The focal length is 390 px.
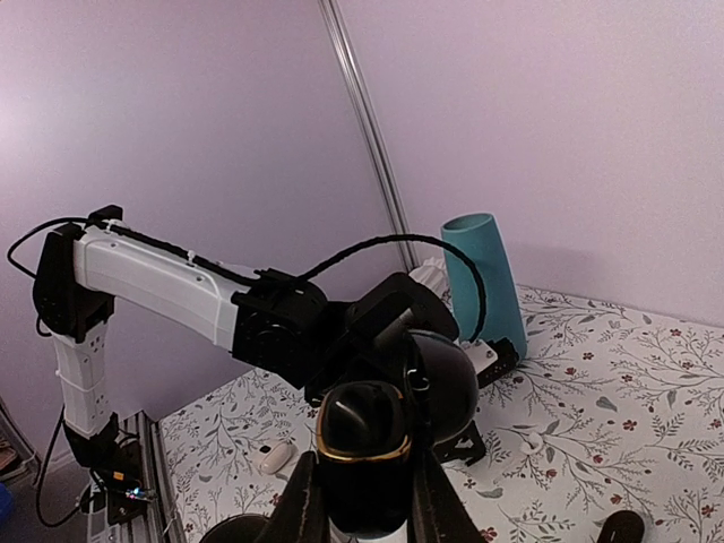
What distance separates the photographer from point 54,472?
526mm

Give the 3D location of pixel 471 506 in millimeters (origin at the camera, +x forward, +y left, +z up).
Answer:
(331, -109, -240)

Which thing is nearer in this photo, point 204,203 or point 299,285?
point 299,285

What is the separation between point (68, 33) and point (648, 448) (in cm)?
111.3

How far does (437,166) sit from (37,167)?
2.641 feet

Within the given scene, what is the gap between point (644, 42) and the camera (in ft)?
1.12

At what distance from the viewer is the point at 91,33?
1.730ft

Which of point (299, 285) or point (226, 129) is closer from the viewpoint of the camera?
point (299, 285)

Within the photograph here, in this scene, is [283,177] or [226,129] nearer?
[226,129]

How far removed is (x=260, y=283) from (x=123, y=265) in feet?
0.41

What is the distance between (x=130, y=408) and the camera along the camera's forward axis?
0.68 metres

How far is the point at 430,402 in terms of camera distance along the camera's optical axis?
7.6 centimetres

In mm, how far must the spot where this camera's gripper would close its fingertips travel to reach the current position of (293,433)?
482

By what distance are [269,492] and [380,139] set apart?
766 mm

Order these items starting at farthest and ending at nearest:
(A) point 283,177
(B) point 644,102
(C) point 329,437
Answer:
(A) point 283,177 → (B) point 644,102 → (C) point 329,437

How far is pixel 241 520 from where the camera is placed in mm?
282

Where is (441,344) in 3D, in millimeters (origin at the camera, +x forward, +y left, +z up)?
(87, -18, -17)

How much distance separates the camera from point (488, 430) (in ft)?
1.38

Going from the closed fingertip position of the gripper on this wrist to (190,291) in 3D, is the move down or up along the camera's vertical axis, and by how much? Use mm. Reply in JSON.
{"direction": "up", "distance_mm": 35}

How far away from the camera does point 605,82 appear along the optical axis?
41.5 cm

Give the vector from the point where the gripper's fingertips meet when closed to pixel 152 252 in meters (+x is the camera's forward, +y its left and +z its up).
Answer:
(0.206, 0.185, 0.067)

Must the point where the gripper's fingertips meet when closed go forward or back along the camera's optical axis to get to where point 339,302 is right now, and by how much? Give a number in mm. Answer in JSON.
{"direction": "forward", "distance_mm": 249}

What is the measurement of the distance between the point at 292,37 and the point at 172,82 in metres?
0.29

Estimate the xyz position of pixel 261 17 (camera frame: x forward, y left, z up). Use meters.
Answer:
(0.709, 0.226, 0.558)

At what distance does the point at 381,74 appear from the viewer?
30.64 inches

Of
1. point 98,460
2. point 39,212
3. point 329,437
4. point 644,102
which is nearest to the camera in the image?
point 329,437

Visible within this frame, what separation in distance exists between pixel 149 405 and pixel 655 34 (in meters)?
1.08
